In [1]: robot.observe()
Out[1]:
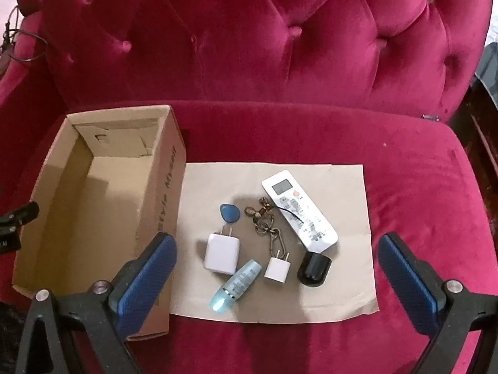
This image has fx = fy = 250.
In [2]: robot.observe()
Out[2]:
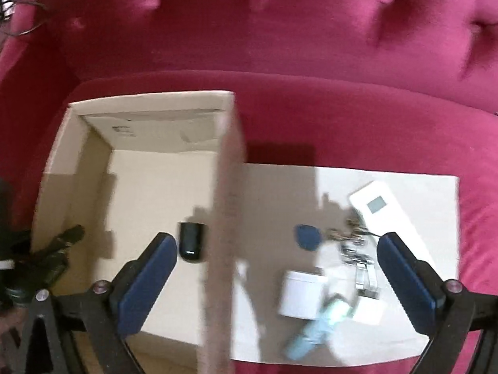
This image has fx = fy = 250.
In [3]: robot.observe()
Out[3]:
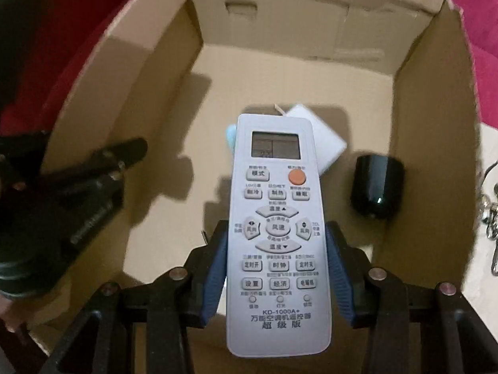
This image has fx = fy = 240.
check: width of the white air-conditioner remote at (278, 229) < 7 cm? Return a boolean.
true
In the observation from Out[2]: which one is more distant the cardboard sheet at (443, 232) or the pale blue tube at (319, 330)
cardboard sheet
